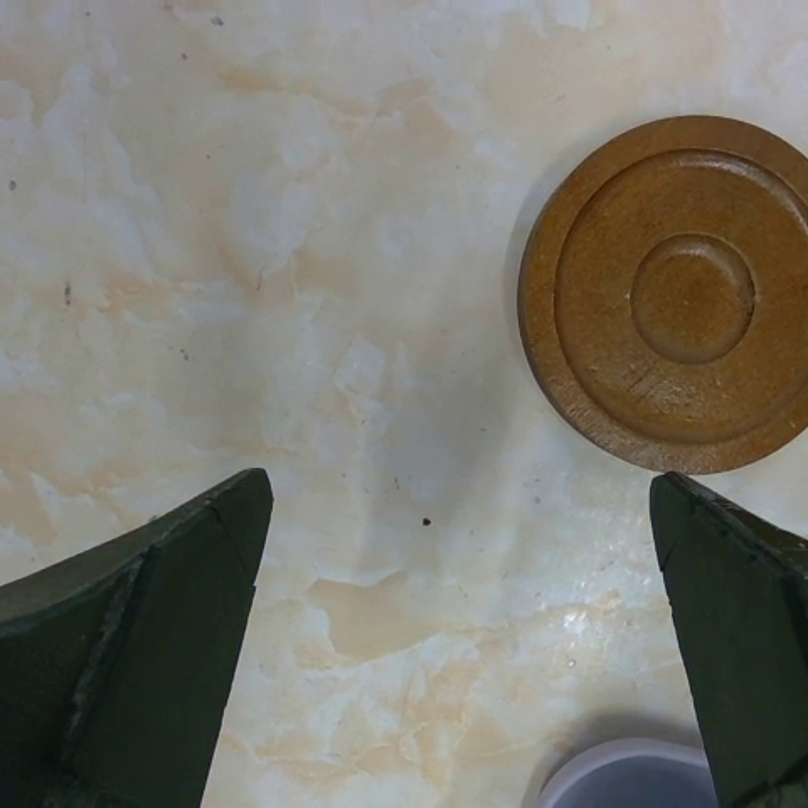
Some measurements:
> Are my finger tips less than 0.076 m off from the ridged brown coaster at [692, 292]? Return a boolean.
false
